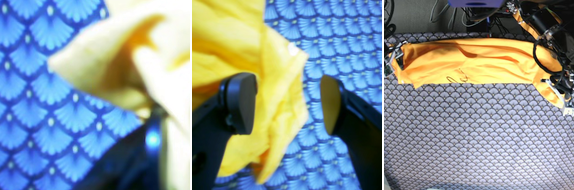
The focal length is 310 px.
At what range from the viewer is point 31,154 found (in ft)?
0.880

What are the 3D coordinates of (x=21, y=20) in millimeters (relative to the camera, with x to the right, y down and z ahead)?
(-48, -52, 259)

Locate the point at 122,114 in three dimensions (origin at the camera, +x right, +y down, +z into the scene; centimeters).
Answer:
(1.9, 1.4, 22.7)

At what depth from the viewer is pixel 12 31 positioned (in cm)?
26.3

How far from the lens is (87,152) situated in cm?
24.4

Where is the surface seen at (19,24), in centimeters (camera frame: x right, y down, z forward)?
(-5.0, -4.9, 26.0)

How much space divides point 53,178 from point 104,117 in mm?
69

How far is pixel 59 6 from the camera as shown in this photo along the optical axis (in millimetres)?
242

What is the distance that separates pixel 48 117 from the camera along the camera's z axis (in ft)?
0.842

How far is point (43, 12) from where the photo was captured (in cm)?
24.9

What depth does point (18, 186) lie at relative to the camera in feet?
0.912

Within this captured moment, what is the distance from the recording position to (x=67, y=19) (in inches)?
9.47

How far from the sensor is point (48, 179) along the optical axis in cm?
26.4
